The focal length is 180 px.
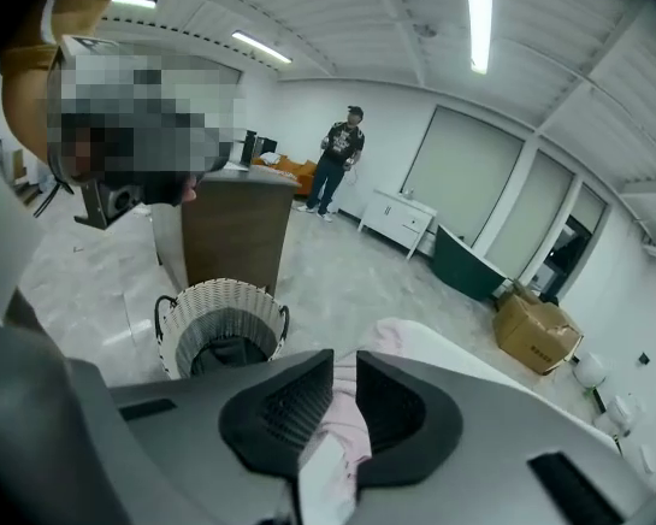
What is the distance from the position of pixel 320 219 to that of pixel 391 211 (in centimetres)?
115.2

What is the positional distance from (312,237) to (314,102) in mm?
3532

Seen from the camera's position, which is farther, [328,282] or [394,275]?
[394,275]

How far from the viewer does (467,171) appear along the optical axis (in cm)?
225.2

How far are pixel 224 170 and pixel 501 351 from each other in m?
2.58

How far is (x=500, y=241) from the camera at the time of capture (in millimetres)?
2187

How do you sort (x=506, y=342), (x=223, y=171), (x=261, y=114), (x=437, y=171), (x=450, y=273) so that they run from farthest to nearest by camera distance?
(x=261, y=114), (x=437, y=171), (x=450, y=273), (x=506, y=342), (x=223, y=171)

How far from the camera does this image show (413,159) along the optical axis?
106.08 inches

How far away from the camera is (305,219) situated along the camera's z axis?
273.6 cm

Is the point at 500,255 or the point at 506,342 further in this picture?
the point at 500,255

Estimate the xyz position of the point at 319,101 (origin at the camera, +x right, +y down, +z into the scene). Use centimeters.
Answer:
(-25.9, -360.4, 331.6)

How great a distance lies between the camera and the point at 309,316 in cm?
115.6

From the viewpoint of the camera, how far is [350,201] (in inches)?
140.24

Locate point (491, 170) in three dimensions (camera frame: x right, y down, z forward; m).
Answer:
(2.522, -1.468, 2.015)

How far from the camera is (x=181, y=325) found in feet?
1.75

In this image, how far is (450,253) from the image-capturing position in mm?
2160

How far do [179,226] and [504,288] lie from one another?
370.5 centimetres

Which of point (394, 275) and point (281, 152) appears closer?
point (394, 275)

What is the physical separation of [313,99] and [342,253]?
12.788ft

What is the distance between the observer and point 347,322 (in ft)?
3.92

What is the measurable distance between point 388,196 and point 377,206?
23.3 centimetres

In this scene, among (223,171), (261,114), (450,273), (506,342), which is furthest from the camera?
(261,114)

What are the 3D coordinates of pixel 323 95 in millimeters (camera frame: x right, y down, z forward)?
(-183, -3712, 3228)
